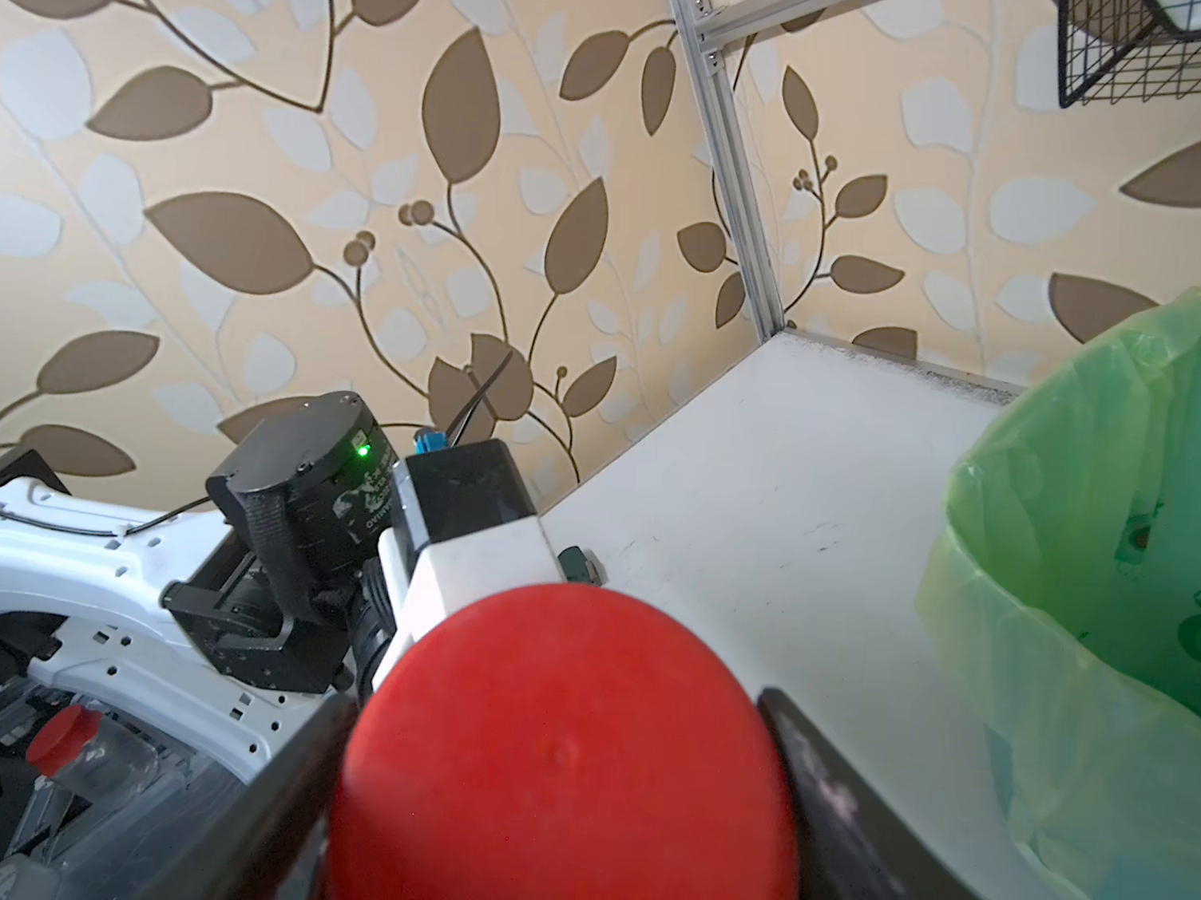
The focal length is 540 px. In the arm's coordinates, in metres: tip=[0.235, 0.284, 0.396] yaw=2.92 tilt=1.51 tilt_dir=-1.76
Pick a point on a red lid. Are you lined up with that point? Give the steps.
Red lid: pixel (564, 761)
Where the gripper would land if lowered vertically: (551, 723)
Gap right in the picture ~ 0.008 m
Gap up in the picture ~ -0.015 m
Picture right, in the arm's axes = (cos(yaw), sin(yaw)) = (cos(2.92), sin(2.92)) = (-0.976, 0.220)
Picture up, in the arm's axes = (-sin(yaw), cos(yaw)) = (-0.220, -0.976)
Move = gap right * picture right + gap up * picture up = 0.008 * (-0.976, 0.220) + (-0.015) * (-0.220, -0.976) = (-0.005, 0.016) m
Goal = tip + move = (0.235, 0.284) + (-0.005, 0.016) = (0.230, 0.300) m
Distance to move = sqrt((-0.005)**2 + 0.016**2) = 0.017 m
Lined up (within 0.02 m)? 0.017 < 0.02, so yes
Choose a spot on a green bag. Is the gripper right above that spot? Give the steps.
Green bag: pixel (1107, 601)
Where the gripper would land if lowered vertically: (551, 723)
Gap right in the picture ~ 0.222 m
Gap up in the picture ~ 0.162 m
Picture right, in the arm's axes = (cos(yaw), sin(yaw)) = (cos(2.92), sin(2.92)) = (-0.976, 0.220)
Picture up, in the arm's axes = (-sin(yaw), cos(yaw)) = (-0.220, -0.976)
Move = gap right * picture right + gap up * picture up = 0.222 * (-0.976, 0.220) + 0.162 * (-0.220, -0.976) = (-0.252, -0.109) m
Goal = tip + move = (0.235, 0.284) + (-0.252, -0.109) = (-0.017, 0.175) m
Distance to move = sqrt((-0.252)**2 + (-0.109)**2) = 0.275 m
Lined up (within 0.02 m)? 0.275 >= 0.02, so no
